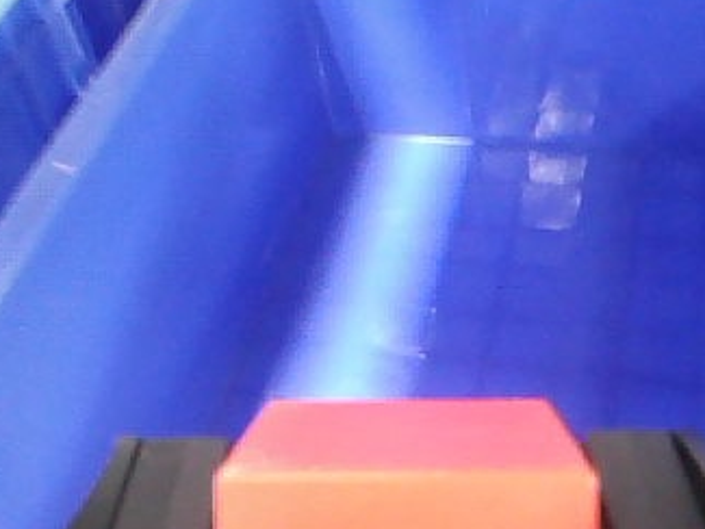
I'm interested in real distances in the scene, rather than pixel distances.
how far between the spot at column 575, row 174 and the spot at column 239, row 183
about 18.8 centimeters
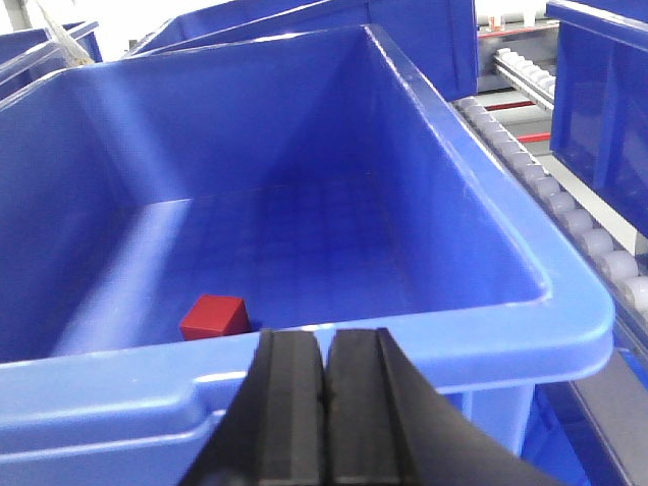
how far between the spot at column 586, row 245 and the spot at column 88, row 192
about 50.5 centimeters
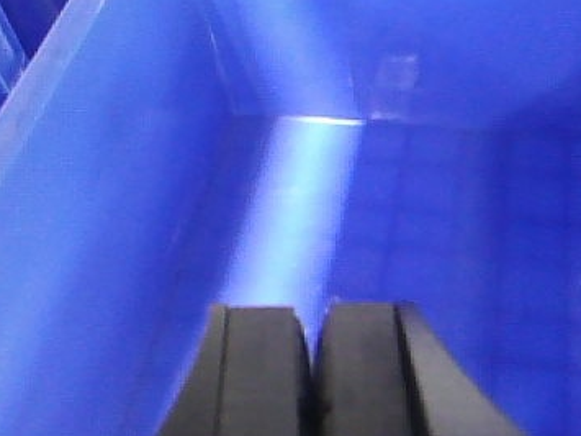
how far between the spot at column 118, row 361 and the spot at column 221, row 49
about 19.8 centimeters
